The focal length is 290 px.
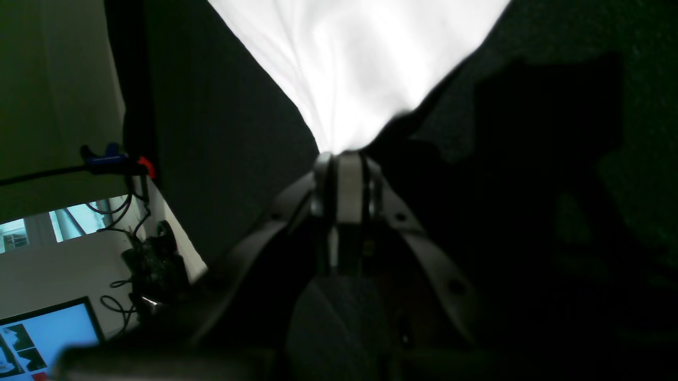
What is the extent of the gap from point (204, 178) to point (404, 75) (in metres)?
0.317

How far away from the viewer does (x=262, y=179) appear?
26.0 centimetres

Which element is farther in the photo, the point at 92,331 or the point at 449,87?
the point at 92,331

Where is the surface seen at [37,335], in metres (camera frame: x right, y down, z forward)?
(-0.736, 0.341, 0.670)

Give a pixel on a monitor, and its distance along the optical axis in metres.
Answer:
(48,334), 0.682 metres

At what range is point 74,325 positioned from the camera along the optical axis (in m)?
0.708

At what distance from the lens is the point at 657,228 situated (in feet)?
0.299

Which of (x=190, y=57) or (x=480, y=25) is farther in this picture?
(x=190, y=57)

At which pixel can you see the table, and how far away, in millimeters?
(228, 133), 284 millimeters

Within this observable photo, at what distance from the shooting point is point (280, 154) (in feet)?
0.739

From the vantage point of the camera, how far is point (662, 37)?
8.0 centimetres

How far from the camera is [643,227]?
93mm

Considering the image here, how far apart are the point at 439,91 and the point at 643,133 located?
72 millimetres

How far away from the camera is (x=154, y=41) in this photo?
14.36 inches

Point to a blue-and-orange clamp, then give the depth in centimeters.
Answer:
(114, 159), 53.8 centimeters

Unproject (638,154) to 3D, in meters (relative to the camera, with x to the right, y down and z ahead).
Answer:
(0.093, -0.012, 0.090)

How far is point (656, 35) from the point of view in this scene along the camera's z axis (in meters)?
0.080
